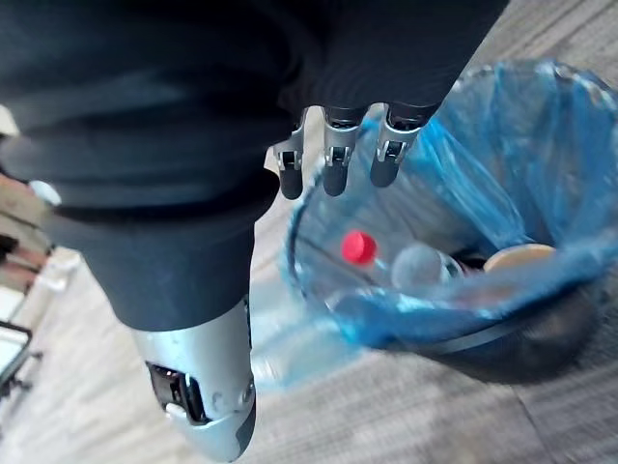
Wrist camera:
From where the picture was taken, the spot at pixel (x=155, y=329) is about 75 millimetres away.
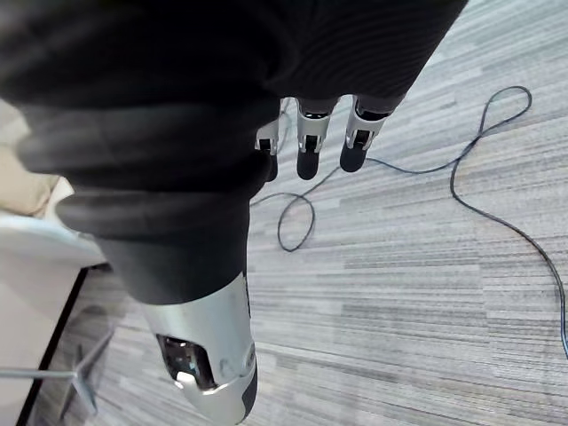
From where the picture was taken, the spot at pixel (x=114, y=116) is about 48 millimetres away.
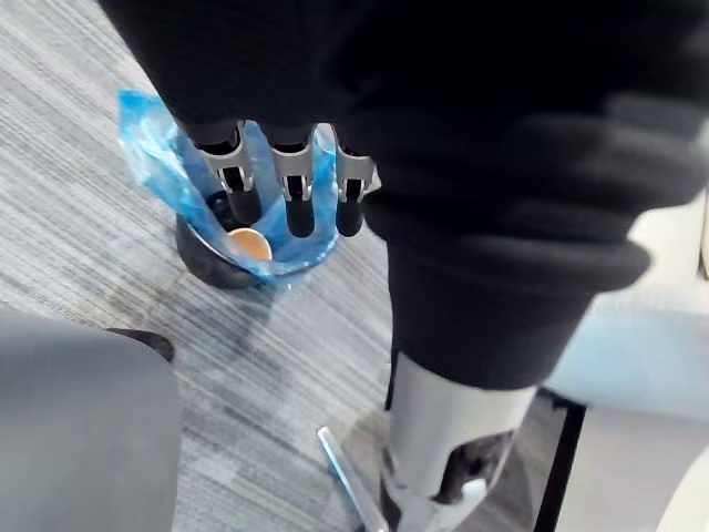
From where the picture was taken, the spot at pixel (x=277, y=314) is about 598 millimetres away.
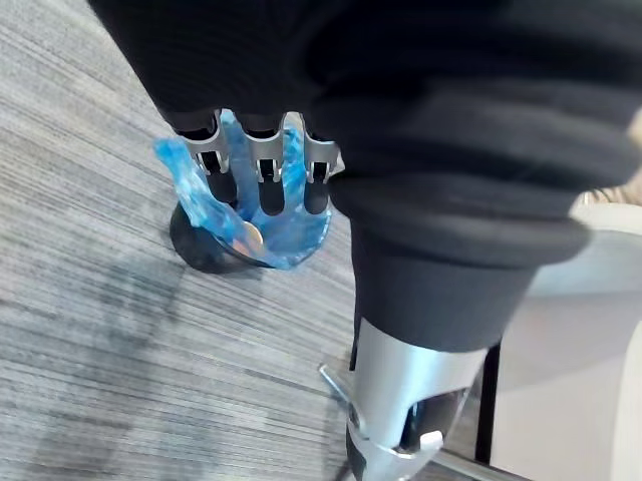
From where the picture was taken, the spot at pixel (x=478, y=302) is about 74 millimetres away.
